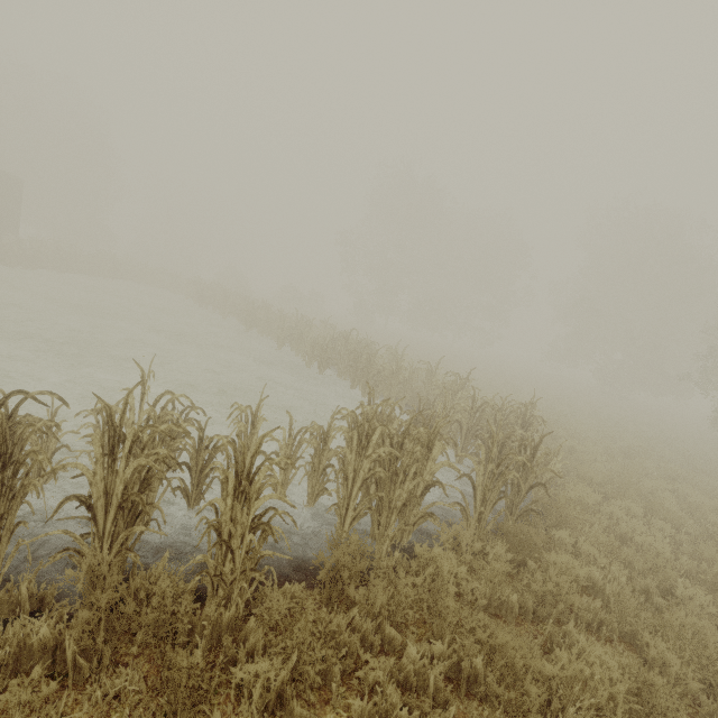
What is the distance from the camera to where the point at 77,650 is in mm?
2664

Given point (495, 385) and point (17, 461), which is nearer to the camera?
point (17, 461)

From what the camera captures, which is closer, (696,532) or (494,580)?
(494,580)

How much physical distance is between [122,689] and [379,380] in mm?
10407

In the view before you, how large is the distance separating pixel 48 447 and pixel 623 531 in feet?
30.7

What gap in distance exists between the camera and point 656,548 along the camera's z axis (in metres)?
6.20

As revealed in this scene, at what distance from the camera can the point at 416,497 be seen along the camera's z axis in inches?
190

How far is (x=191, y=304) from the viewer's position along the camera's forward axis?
87.8 ft

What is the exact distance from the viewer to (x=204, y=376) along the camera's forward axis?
11508mm

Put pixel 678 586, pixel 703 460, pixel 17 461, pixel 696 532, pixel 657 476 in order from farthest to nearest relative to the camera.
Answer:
pixel 703 460, pixel 657 476, pixel 696 532, pixel 678 586, pixel 17 461

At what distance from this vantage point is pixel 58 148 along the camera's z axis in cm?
3497

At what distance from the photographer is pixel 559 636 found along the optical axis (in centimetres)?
390

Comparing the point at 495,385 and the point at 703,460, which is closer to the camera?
the point at 703,460

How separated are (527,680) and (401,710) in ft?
3.61

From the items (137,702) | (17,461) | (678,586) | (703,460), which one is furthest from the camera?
(703,460)

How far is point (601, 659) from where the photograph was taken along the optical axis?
11.4 feet

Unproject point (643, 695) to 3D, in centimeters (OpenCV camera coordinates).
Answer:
(259, 306, 327)
